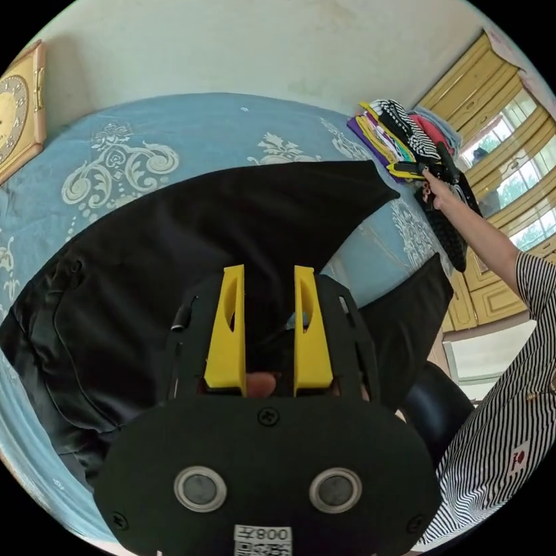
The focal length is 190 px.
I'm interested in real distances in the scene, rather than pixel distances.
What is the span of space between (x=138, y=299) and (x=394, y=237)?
21.78 inches

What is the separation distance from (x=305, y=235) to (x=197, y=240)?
0.561 feet

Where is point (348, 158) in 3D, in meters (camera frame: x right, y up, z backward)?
(0.223, 0.371, -0.497)

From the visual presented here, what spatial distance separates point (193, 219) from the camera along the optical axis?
9.29 inches

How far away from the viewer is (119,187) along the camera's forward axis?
0.688 ft

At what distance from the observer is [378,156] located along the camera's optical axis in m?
0.61

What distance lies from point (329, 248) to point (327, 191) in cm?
14.1

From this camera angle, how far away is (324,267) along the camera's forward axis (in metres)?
0.31

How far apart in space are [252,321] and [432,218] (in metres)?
0.81

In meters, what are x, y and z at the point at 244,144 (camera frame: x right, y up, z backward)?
(-0.068, 0.283, -0.337)

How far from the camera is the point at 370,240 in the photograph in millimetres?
389

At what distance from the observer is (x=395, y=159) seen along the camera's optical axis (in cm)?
57.0

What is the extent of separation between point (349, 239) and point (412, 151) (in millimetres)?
553

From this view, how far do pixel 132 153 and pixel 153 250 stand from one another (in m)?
0.22

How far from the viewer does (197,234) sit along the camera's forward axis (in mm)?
231

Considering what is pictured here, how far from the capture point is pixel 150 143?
250mm

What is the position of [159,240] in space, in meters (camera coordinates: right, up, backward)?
(-0.152, 0.048, -0.210)

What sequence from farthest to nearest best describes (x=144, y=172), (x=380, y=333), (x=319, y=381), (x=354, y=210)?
1. (x=354, y=210)
2. (x=380, y=333)
3. (x=144, y=172)
4. (x=319, y=381)

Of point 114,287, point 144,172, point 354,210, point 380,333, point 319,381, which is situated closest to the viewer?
point 319,381

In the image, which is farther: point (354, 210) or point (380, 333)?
point (354, 210)

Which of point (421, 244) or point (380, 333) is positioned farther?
point (421, 244)

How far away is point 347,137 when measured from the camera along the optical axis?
1.872ft

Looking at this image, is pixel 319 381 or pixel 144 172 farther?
pixel 144 172
